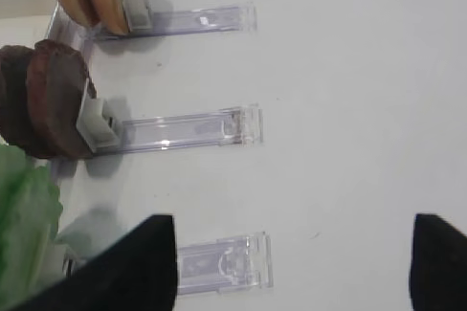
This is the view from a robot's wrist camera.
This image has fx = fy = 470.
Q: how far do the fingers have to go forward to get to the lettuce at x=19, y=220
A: I'd say 12.2 cm.
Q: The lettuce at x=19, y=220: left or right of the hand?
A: I'm going with left.
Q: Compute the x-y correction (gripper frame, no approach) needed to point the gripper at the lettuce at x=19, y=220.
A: The gripper should go 14.9 cm to the left and 6.4 cm down.
